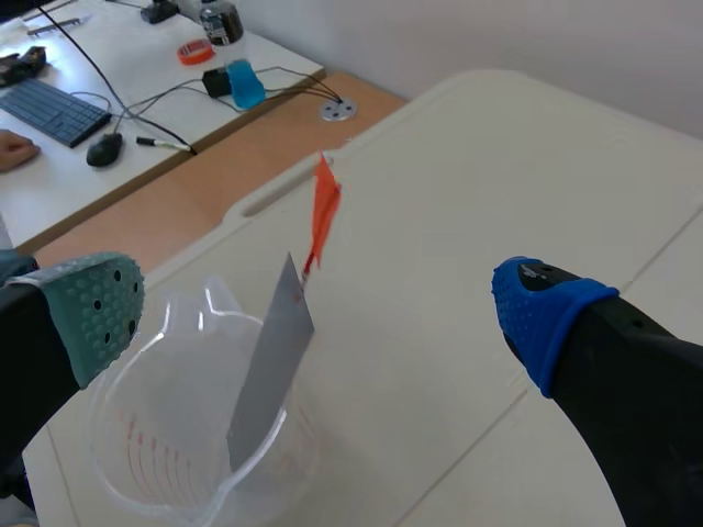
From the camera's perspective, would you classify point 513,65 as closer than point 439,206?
No

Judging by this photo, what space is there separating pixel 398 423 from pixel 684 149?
12.54 inches

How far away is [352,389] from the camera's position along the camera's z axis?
0.27 metres

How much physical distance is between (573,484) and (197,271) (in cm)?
29.5

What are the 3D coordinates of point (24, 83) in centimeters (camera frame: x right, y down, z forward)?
(-84.9, -45.1, 107.8)

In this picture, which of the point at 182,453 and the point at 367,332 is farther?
the point at 367,332

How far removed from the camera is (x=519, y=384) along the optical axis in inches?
10.10

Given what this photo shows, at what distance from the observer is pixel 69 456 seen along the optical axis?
10.72 inches

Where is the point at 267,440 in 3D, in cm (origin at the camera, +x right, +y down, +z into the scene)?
(-3.6, 7.1, 16.8)

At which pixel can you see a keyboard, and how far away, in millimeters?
[48, 109], 982 millimeters

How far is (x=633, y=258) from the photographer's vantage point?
29.4cm

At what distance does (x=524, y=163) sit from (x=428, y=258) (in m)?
0.13

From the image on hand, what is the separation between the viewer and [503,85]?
0.44 metres

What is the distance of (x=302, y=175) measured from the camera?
414 mm

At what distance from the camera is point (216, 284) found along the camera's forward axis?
0.34 m

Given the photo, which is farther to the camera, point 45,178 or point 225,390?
point 45,178

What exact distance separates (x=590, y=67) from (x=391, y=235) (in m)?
0.38

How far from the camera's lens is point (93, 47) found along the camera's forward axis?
3.924 ft
